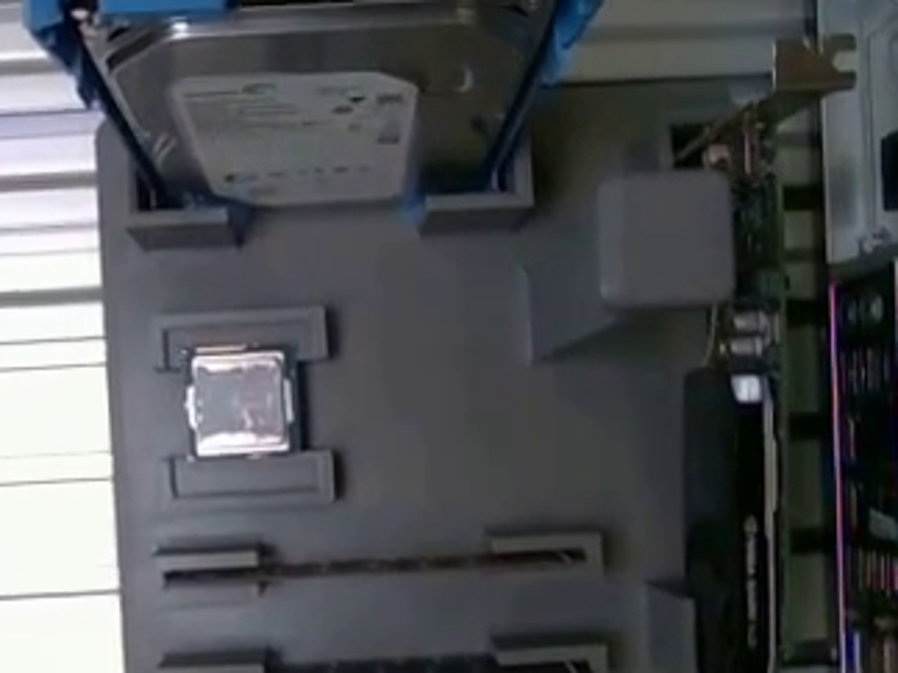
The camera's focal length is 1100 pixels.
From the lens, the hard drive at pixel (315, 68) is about 9.7 inches away.
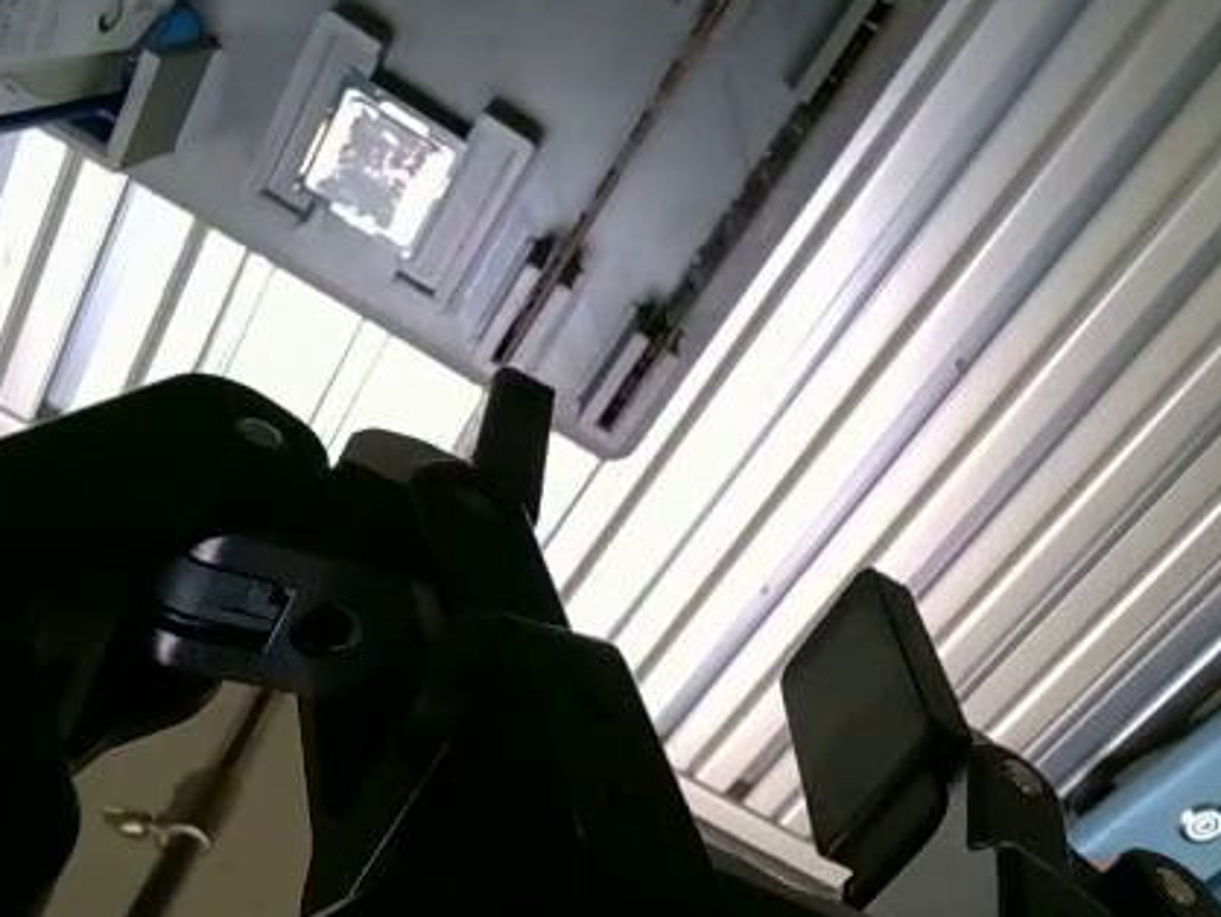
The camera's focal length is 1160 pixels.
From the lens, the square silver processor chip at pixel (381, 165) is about 12.5 inches away.
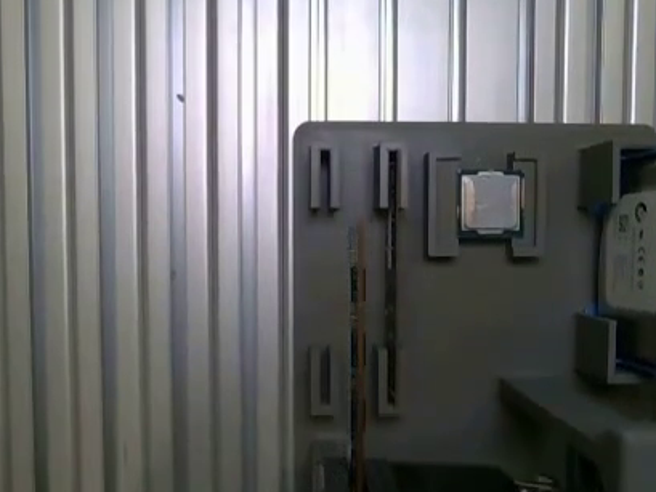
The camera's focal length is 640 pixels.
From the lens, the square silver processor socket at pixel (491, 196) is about 13.4 inches away.
